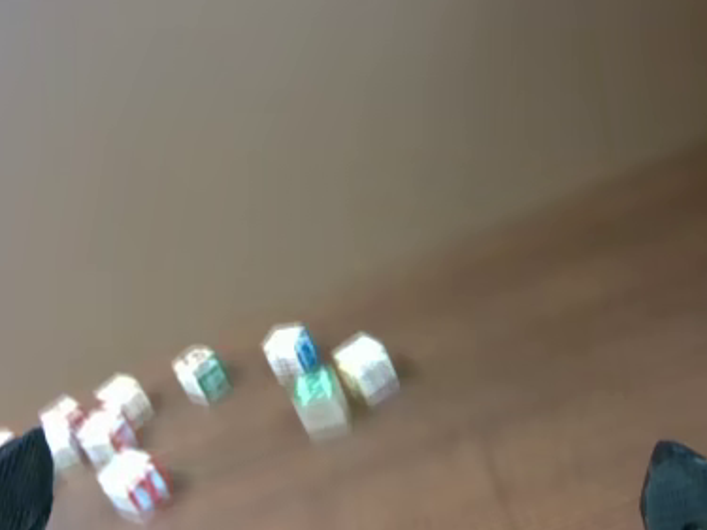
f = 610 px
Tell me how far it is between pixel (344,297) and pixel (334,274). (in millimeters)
37 millimeters
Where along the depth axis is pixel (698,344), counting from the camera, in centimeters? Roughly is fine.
38 centimeters
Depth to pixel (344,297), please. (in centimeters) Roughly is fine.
62 centimeters
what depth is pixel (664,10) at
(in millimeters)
586 millimeters
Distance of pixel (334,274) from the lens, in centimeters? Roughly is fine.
65 centimeters
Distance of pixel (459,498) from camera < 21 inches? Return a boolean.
True
